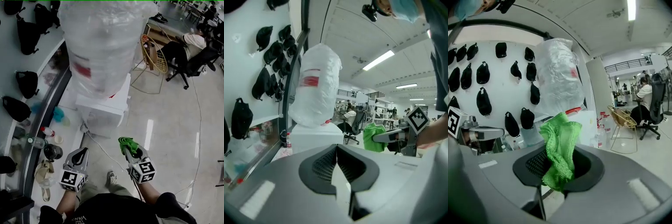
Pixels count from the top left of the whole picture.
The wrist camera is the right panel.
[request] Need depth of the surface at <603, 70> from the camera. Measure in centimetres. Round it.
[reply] Approx. 128 cm.
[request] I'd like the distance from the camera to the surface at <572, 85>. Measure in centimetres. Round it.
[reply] Approx. 33 cm.
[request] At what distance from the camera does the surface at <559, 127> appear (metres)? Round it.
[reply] Approx. 0.10 m.
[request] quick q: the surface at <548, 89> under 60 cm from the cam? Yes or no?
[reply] Yes.
